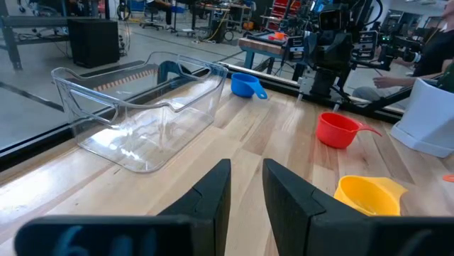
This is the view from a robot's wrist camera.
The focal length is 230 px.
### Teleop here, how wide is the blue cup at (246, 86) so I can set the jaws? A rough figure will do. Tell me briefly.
About 8 cm, judging by the image.

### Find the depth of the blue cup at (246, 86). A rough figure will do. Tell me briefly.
Around 61 cm.

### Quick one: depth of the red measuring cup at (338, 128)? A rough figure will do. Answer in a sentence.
It's 44 cm away.

